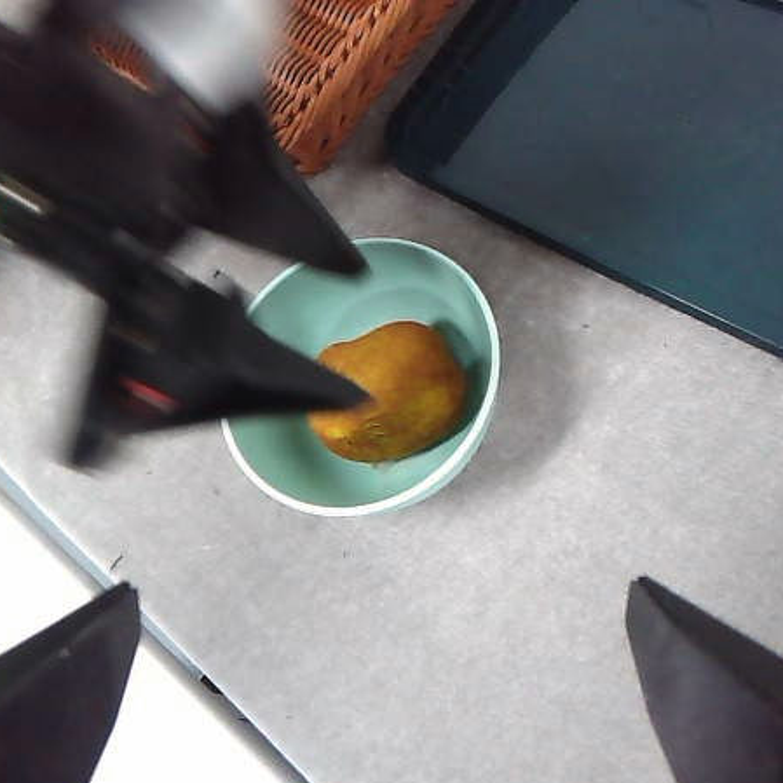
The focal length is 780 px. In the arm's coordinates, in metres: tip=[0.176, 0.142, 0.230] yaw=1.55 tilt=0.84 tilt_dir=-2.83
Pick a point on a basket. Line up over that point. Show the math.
Basket: pixel (335, 53)
Spot straight below the gripper: (564, 697)
Gap right in the image ≈ -0.072 m
Gap up in the image ≈ 0.276 m
Image right, in the arm's axes = (cos(yaw), sin(yaw)) = (cos(1.55), sin(1.55)) = (0.021, 1.000)
Image up, in the arm's axes = (-sin(yaw), cos(yaw)) = (-1.000, 0.021)
Move = gap right × image right + gap up × image up = -0.072 × (0.021, 1.000) + 0.276 × (-1.000, 0.021) = (-0.278, -0.066) m
Goal = tip + move = (0.176, 0.142) + (-0.278, -0.066) = (-0.102, 0.076) m
Length of the move = √((-0.278)² + (-0.066)²) = 0.286 m
Lined up before the move (within 0.02 m)? 0.286 ≥ 0.02, so no
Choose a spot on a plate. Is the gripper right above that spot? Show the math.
Plate: pixel (684, 157)
Spot straight below the gripper: (564, 697)
Gap right in the image ≈ 0.074 m
Gap up in the image ≈ 0.231 m
Image right, in the arm's axes = (cos(yaw), sin(yaw)) = (cos(1.55), sin(1.55)) = (0.021, 1.000)
Image up, in the arm's axes = (-sin(yaw), cos(yaw)) = (-1.000, 0.021)
Move = gap right × image right + gap up × image up = 0.074 × (0.021, 1.000) + 0.231 × (-1.000, 0.021) = (-0.229, 0.079) m
Goal = tip + move = (0.176, 0.142) + (-0.229, 0.079) = (-0.053, 0.221) m
Length of the move = √((-0.229)² + 0.079²) = 0.242 m
Lined up (within 0.02 m)? 0.242 ≥ 0.02, so no
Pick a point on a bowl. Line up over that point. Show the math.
Bowl: pixel (269, 480)
Spot straight below the gripper: (564, 697)
Gap right in the image ≈ -0.106 m
Gap up in the image ≈ 0.082 m
Image right, in the arm's axes = (cos(yaw), sin(yaw)) = (cos(1.55), sin(1.55)) = (0.021, 1.000)
Image up, in the arm's axes = (-sin(yaw), cos(yaw)) = (-1.000, 0.021)
Move = gap right × image right + gap up × image up = -0.106 × (0.021, 1.000) + 0.082 × (-1.000, 0.021) = (-0.084, -0.104) m
Goal = tip + move = (0.176, 0.142) + (-0.084, -0.104) = (0.092, 0.038) m
Length of the move = √((-0.084)² + (-0.104)²) = 0.134 m
Lined up before the move (within 0.02 m)? 0.134 ≥ 0.02, so no
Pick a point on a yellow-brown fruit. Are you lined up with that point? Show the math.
Yellow-brown fruit: pixel (394, 386)
Spot straight below the gripper: (564, 697)
Gap right in the image ≈ -0.051 m
Gap up in the image ≈ 0.116 m
Image right, in the arm's axes = (cos(yaw), sin(yaw)) = (cos(1.55), sin(1.55)) = (0.021, 1.000)
Image up, in the arm's axes = (-sin(yaw), cos(yaw)) = (-1.000, 0.021)
Move = gap right × image right + gap up × image up = -0.051 × (0.021, 1.000) + 0.116 × (-1.000, 0.021) = (-0.117, -0.049) m
Goal = tip + move = (0.176, 0.142) + (-0.117, -0.049) = (0.059, 0.093) m
Length of the move = √((-0.117)² + (-0.049)²) = 0.127 m
Lined up (within 0.02 m)? 0.127 ≥ 0.02, so no
